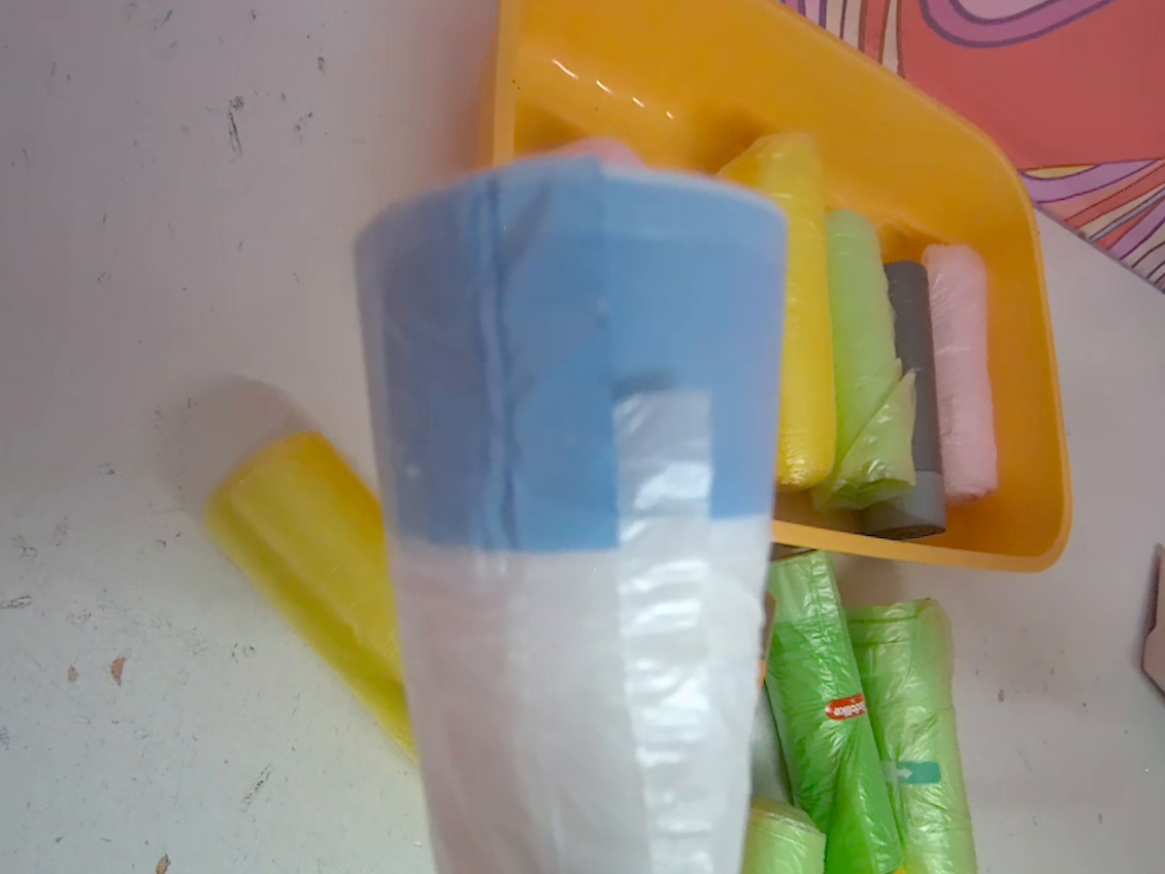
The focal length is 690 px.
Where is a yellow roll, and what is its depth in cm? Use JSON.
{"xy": [780, 168], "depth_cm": 34.2}
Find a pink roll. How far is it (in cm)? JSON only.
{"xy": [959, 283], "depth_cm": 41.1}
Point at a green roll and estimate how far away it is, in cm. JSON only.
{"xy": [904, 648], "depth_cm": 34.7}
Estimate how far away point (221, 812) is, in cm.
23.5
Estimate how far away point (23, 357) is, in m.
0.229
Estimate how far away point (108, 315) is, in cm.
24.3
